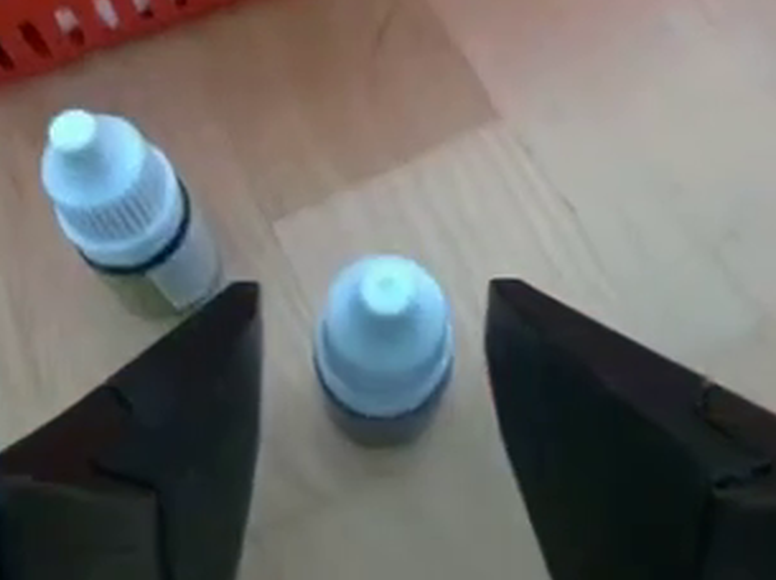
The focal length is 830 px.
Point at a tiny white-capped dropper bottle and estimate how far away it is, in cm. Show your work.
Pixel: (382, 344)
Edges: (314, 351), (454, 351)
Span in the image = 454 − 314 = 140 px
True span ≈ 1.8 cm
Distance from the camera = focal length × true span / span in the image = 830 × 1.8 / 140 = 10.7 cm
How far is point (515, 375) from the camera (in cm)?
9.5
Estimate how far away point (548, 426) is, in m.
0.086
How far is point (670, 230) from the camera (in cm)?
14.3
